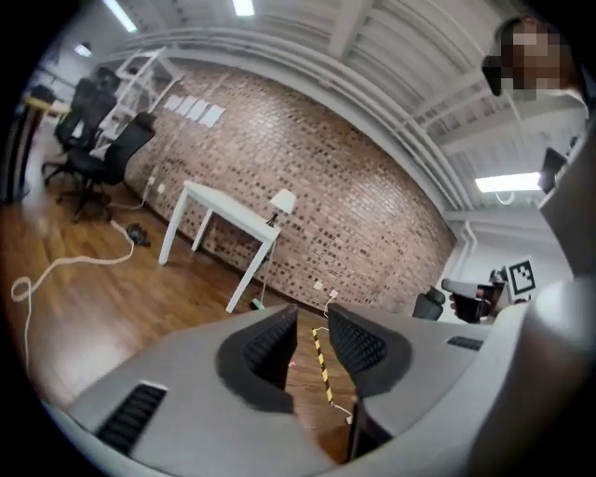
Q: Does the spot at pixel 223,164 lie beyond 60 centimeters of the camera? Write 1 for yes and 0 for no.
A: 1
